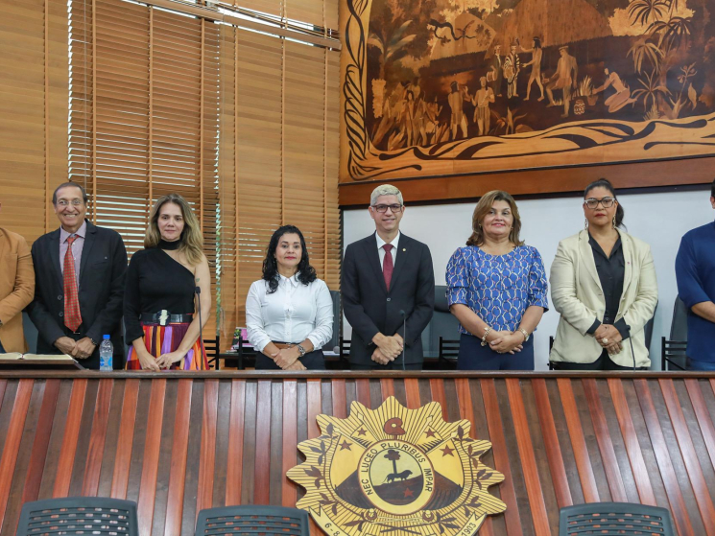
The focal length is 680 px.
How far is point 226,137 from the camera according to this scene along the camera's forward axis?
5274 mm

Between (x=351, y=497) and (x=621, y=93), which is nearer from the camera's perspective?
(x=351, y=497)

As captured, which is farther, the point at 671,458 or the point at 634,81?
the point at 634,81

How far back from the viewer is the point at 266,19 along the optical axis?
5.43 metres

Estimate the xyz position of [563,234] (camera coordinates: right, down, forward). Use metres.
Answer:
(1.49, -0.24, 4.90)

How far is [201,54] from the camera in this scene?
16.9 ft

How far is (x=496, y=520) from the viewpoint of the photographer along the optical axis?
2.10 metres

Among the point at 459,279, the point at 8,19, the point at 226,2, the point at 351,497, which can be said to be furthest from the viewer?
the point at 226,2

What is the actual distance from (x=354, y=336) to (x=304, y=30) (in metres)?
3.39

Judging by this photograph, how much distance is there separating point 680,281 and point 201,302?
7.49 ft

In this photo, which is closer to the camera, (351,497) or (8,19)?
(351,497)

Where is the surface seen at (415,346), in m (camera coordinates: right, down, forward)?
(0.27, 0.36, 3.12)

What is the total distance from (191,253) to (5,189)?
2.01 m

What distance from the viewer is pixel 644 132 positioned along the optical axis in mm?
4577

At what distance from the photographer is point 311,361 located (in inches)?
119

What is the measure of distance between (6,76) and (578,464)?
418 cm

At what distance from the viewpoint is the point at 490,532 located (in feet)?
6.79

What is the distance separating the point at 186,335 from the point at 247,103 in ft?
9.24

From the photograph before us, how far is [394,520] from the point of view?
2051mm

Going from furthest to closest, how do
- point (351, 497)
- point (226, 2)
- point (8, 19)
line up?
point (226, 2), point (8, 19), point (351, 497)

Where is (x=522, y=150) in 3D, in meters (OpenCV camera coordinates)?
(1.22, -0.88, 5.02)

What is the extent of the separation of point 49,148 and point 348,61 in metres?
2.53

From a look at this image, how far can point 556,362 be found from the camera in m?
3.21
